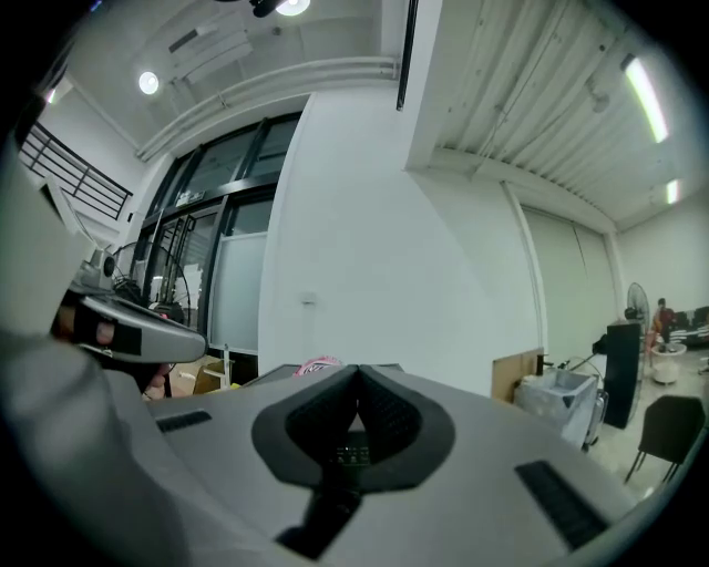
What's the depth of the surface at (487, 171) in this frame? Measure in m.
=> around 1.271 meters
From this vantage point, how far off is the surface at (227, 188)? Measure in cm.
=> around 171.0 centimeters
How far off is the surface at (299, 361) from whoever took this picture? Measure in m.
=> around 1.052 meters
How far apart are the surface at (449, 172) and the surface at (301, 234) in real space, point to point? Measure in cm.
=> around 150.1 centimeters
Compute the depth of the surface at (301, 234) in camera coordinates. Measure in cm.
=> around 123.5 centimeters
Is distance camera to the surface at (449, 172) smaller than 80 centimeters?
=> no
